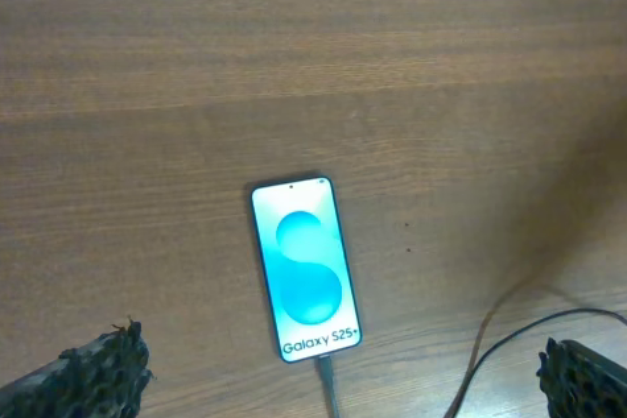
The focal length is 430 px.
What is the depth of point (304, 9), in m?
0.415
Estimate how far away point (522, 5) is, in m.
0.477
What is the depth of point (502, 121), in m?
0.458
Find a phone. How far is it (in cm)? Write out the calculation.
Pixel: (295, 207)
Opposite edges: (288, 182), (323, 354)
Span in pixels = √((323 - 288)² + (354 - 182)²) = 176 px
Real span ≈ 15.7 cm
Depth = focal length · real span / span in pixels = 430 · 15.7 / 176 = 38.4 cm
